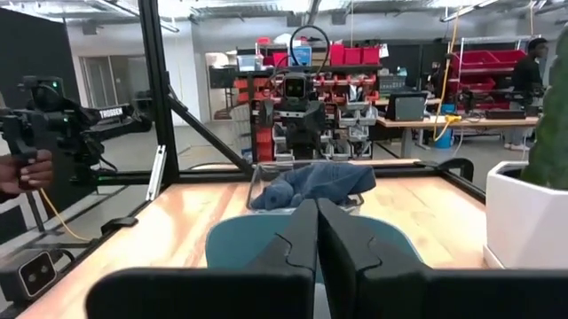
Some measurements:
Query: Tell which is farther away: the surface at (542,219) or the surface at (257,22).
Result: The surface at (257,22)
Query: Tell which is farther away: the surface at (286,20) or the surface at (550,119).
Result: The surface at (286,20)
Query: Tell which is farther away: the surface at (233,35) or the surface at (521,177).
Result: The surface at (233,35)
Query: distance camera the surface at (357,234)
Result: 0.073 m
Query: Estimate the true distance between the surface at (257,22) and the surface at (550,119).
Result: 4.543 m
